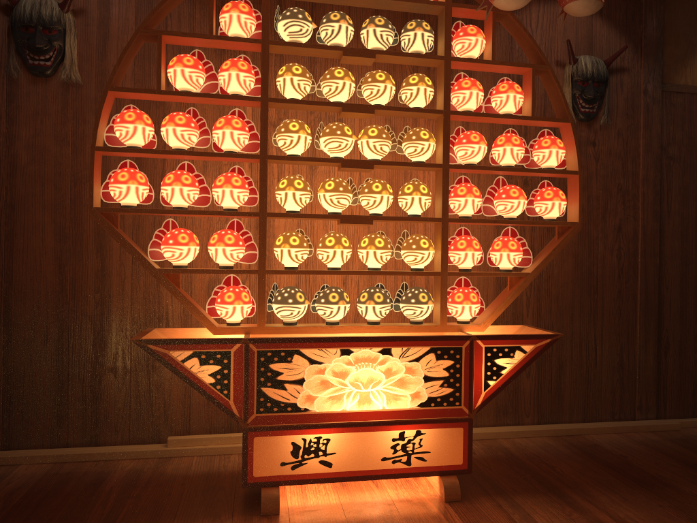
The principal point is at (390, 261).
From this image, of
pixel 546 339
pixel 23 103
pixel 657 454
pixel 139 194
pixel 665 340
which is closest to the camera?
pixel 139 194

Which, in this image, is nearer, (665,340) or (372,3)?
(372,3)

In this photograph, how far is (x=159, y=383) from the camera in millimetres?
2825

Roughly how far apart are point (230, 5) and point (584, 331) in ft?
7.79

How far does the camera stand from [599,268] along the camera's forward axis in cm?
331

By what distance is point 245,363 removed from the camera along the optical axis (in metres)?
2.18

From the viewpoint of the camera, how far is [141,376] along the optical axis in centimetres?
281

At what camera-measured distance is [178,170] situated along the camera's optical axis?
227 centimetres

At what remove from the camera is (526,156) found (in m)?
2.62

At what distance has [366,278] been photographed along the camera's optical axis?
3031mm

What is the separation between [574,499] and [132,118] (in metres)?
2.19

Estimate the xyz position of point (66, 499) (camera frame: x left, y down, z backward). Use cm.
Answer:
(121, 89, -224)

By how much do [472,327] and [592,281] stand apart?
3.70 feet

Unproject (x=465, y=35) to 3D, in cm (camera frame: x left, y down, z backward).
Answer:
(-31, -93, -247)

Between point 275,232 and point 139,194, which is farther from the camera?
point 275,232

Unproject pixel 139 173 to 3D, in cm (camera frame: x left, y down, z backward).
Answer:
(93, -32, -223)

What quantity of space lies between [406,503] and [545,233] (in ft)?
5.37

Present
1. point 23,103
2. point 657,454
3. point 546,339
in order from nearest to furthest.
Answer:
1. point 546,339
2. point 23,103
3. point 657,454

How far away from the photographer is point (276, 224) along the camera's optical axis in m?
2.93

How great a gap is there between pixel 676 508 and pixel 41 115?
311cm

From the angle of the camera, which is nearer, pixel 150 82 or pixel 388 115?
pixel 388 115

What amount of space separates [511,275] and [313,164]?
3.08 ft

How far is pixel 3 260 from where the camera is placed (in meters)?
2.68
